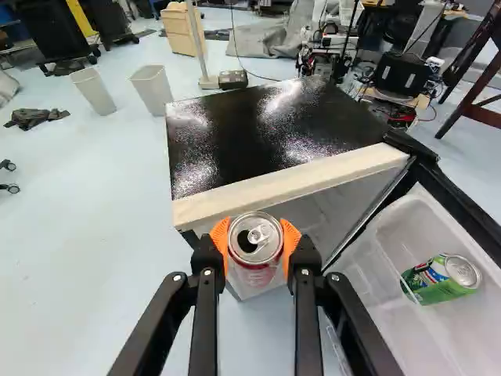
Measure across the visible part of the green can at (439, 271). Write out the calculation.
Actual span ~ 7.0 cm
Opposite edges: (435, 256), (448, 300)
Span in pixels = sqrt((448 - 435)**2 + (300 - 256)**2) = 46 px
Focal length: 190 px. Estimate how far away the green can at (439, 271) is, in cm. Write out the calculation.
Distance from the camera = focal length * actual span / span in pixels = 190 * 7.0 / 46 = 28.9 cm
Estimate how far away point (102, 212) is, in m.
1.267
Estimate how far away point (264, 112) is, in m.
0.458
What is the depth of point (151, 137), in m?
1.763
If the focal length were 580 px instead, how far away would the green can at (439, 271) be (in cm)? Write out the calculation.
Distance from the camera = focal length * actual span / span in pixels = 580 * 7.0 / 46 = 88.3 cm
